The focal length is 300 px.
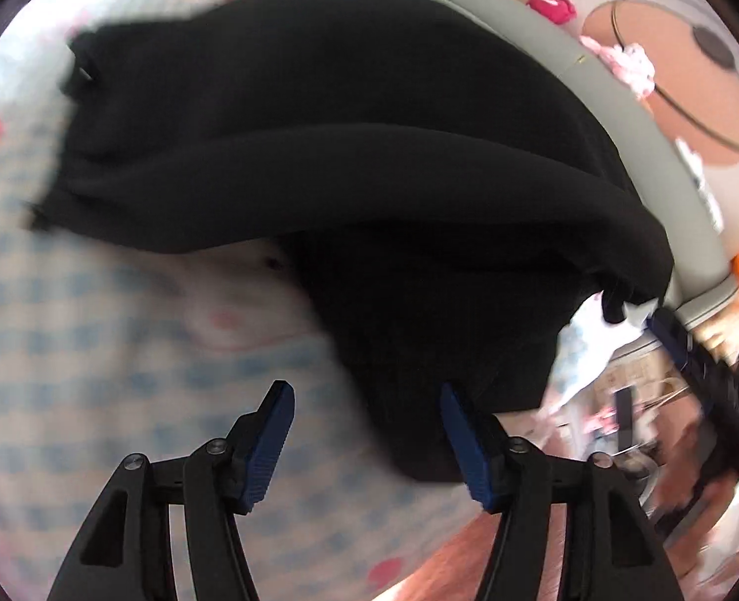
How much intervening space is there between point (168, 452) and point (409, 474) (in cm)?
14.4

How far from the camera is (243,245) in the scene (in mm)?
175

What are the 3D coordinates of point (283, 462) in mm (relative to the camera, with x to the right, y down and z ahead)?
(-45, 84, 137)

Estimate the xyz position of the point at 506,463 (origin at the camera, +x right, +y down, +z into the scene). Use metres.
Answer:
(0.039, 0.046, 0.071)

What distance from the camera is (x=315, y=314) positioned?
18.8cm

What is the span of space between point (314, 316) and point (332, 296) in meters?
0.020

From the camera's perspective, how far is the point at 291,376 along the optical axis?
0.530ft

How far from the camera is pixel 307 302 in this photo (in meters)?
0.187

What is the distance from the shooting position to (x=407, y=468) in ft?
0.562

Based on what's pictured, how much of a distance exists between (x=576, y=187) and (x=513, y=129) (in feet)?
0.152

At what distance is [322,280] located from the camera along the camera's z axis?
180 millimetres

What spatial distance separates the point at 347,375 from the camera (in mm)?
184

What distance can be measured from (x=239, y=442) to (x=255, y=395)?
69 millimetres

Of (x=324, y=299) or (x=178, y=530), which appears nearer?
(x=178, y=530)

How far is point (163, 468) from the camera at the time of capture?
6.6 cm
